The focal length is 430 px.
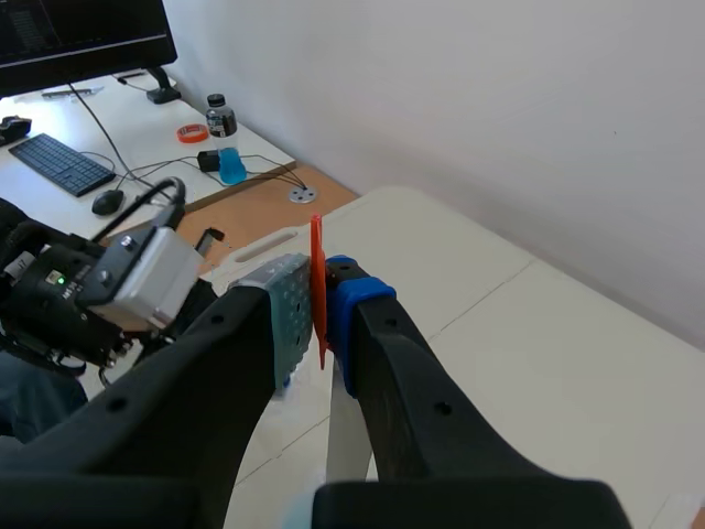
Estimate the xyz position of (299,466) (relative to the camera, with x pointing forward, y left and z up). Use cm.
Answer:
(40.2, 5.6, -19.2)

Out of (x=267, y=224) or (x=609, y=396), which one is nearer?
(x=609, y=396)

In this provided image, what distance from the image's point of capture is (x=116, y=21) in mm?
1210

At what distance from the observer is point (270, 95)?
120.8 cm

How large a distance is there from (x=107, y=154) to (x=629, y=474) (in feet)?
4.63

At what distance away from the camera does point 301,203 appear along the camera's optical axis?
109.1 cm

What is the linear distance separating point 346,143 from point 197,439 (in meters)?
1.02

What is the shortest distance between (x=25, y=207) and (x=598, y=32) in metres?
1.27

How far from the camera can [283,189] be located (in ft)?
3.74

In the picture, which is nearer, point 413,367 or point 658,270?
point 413,367

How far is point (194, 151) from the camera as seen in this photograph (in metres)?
1.27

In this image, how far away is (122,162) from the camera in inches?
48.11

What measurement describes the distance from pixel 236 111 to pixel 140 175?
407mm

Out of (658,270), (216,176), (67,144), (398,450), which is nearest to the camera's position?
(398,450)

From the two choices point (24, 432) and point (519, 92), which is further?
point (24, 432)

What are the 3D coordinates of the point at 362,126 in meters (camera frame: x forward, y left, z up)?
(0.967, -0.010, 0.305)

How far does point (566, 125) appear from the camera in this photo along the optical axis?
0.62m

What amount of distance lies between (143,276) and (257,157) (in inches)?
43.89

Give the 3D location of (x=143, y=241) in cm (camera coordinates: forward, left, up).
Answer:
(19.9, 10.0, 0.9)

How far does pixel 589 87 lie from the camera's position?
574mm

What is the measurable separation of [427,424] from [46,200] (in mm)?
1328

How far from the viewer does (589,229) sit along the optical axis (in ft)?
2.20

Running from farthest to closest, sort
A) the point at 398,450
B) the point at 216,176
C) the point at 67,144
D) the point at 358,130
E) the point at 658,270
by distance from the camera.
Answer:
the point at 67,144 > the point at 216,176 > the point at 358,130 > the point at 658,270 > the point at 398,450
